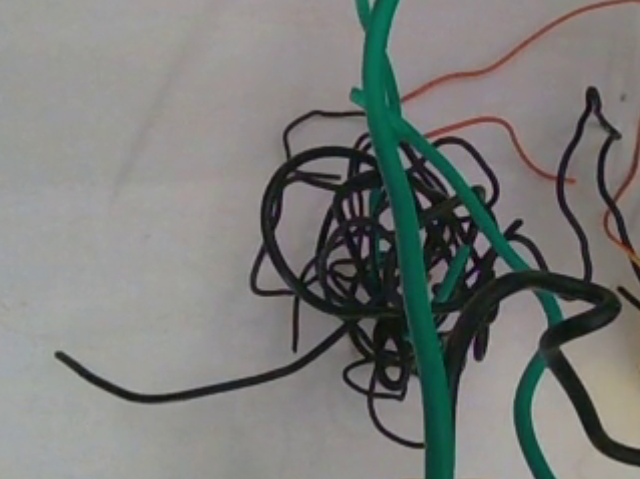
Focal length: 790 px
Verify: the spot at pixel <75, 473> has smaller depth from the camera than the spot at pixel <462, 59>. yes
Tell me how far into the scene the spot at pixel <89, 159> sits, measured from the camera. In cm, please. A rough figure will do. 28
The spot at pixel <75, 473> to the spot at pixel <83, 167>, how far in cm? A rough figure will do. 10
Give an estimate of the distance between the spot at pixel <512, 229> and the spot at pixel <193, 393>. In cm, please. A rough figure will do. 13
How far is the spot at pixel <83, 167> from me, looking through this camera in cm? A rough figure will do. 28
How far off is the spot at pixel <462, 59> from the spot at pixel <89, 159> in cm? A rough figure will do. 14
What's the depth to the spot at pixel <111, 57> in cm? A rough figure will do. 29
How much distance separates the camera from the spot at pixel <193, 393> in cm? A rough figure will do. 27
